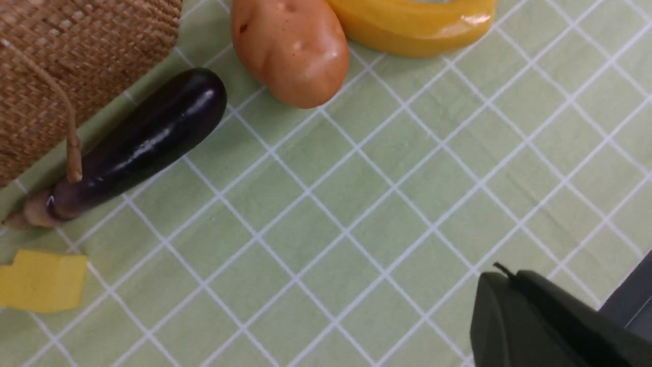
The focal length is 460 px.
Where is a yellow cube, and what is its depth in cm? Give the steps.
Pixel: (41, 280)
Edges: (39, 312), (44, 252)
Span in pixels = √((44 − 39)² + (312 − 252)²) = 60 px
Actual span ≈ 3.6 cm
Depth = focal length × actual span ÷ span in pixels = 460 × 3.6 ÷ 60 = 27.6 cm
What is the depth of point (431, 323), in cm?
31.0
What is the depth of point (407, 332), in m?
0.31
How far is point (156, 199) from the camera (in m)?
0.32
